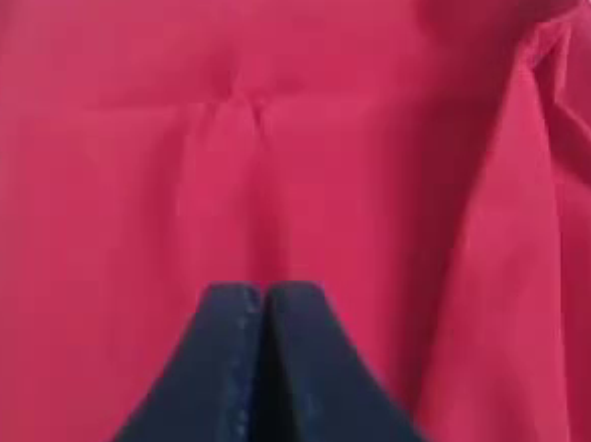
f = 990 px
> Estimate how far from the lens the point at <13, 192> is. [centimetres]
49.6
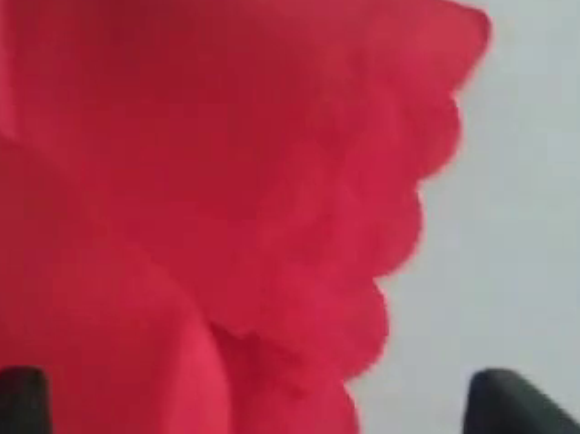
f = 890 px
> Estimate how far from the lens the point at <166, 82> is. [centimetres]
30.3
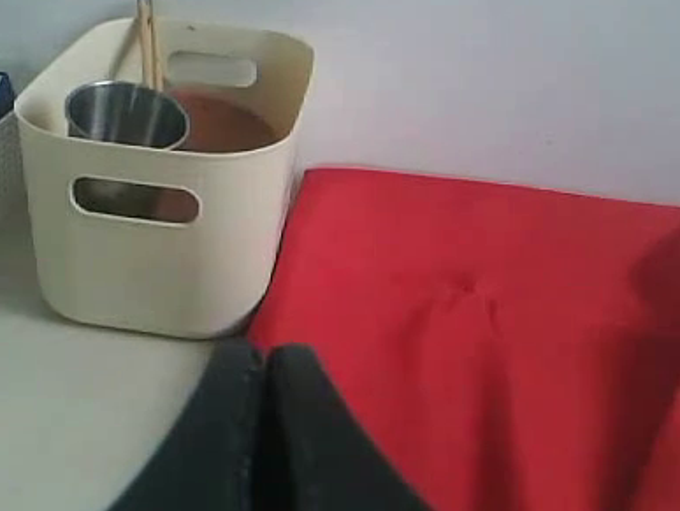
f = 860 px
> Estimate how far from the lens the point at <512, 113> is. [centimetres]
70.0
